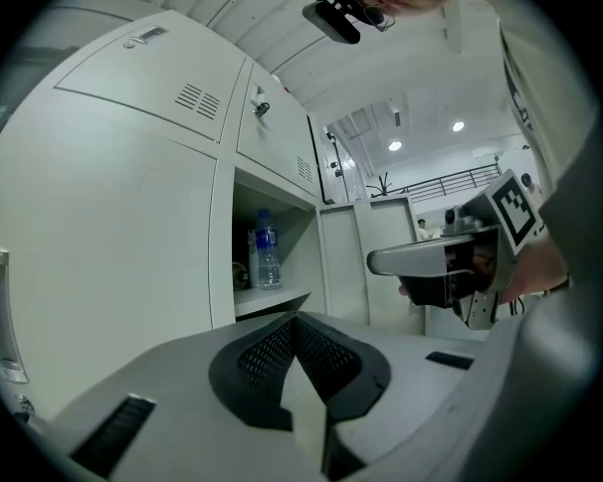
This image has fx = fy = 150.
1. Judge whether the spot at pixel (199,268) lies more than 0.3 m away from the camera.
Nope.
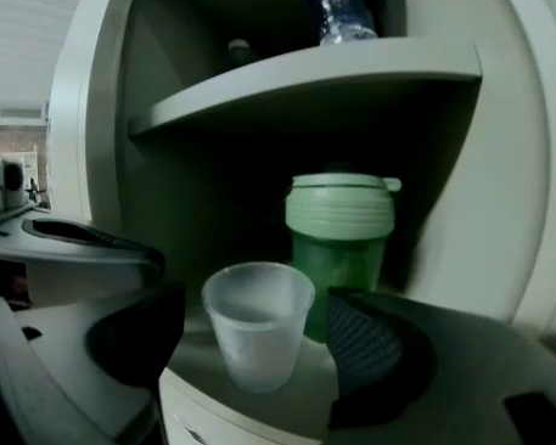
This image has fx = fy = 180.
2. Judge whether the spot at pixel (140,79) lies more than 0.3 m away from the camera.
Nope.
